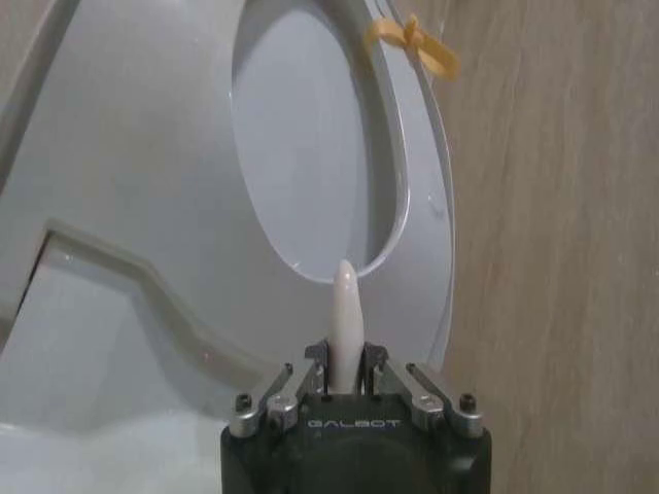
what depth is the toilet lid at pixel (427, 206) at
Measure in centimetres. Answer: 36.5 cm
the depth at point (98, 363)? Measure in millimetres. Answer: 214 mm
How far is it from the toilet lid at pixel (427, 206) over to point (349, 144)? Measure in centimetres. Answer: 10.8 cm
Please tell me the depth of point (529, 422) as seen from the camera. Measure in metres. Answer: 0.530 m
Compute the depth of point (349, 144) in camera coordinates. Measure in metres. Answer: 0.399 m
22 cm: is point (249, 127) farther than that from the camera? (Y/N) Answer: Y
